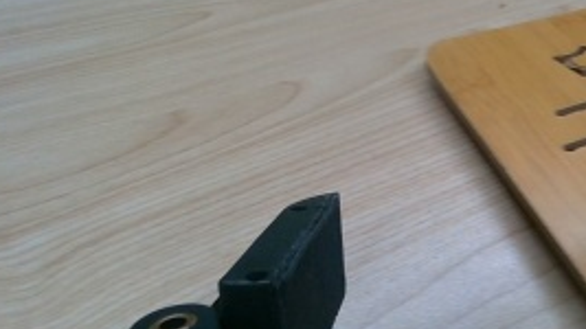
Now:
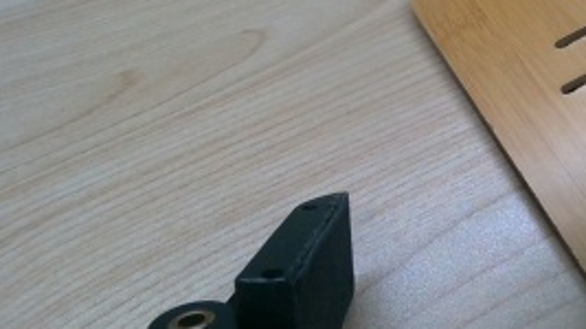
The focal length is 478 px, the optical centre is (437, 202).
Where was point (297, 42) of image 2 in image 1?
[329, 94]
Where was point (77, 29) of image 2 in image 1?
[133, 72]
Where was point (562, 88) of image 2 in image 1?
[564, 147]
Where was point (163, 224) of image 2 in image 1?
[210, 247]
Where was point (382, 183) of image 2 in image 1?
[405, 219]
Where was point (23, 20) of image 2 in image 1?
[85, 62]
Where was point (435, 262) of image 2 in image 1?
[451, 289]
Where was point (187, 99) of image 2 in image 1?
[232, 139]
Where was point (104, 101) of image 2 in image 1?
[157, 137]
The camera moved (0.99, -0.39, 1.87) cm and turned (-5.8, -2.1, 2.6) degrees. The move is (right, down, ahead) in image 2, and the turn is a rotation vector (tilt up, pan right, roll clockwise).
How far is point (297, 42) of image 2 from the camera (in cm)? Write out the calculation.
Same point in image 1: (329, 94)
Lens distortion: small
Without the rotation = (329, 94) rotated by (5.8, 2.1, -2.6) degrees = (339, 48)
Parallax in x = 339 - 297 = 42 px
Pixels from centre = 339 - 437 = -98 px
Depth = (focal length * move right - pixels from centre * move ahead) / parallax = (478 * 0.99 - (-98) * 1.87) / 42 = (473.22 - (-183.26)) / 42 = 656.48 / 42 = 15.6 cm
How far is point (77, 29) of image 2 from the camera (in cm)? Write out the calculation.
Same point in image 1: (133, 72)
Lens distortion: small
Without the rotation = (133, 72) rotated by (5.8, 2.1, -2.6) degrees = (141, 36)
Parallax in x = 141 - 77 = 64 px
Pixels from centre = 141 - 437 = -296 px
Depth = (focal length * move right - pixels from centre * move ahead) / parallax = (478 * 0.99 - (-296) * 1.87) / 64 = (473.22 - (-553.52)) / 64 = 1026.74 / 64 = 16.0 cm
